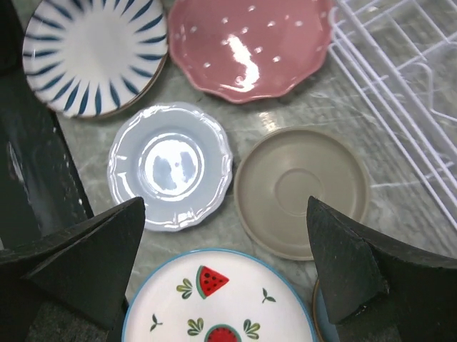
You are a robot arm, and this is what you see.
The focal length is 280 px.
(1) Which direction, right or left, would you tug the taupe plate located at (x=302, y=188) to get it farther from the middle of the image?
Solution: Right.
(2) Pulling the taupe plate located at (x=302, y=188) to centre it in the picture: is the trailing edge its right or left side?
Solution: Right.
